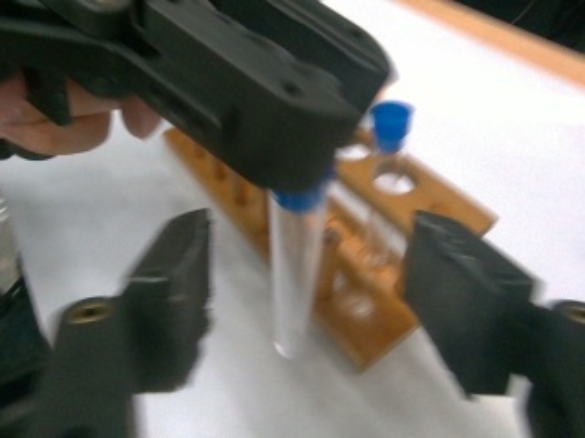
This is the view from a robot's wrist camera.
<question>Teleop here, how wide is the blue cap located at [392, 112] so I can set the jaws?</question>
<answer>0.014m</answer>
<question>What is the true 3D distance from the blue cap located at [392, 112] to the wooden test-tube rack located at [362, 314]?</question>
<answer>0.113m</answer>
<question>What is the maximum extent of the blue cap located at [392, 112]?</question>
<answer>0.022m</answer>
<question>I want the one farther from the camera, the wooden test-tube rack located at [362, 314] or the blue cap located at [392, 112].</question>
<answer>the wooden test-tube rack</answer>
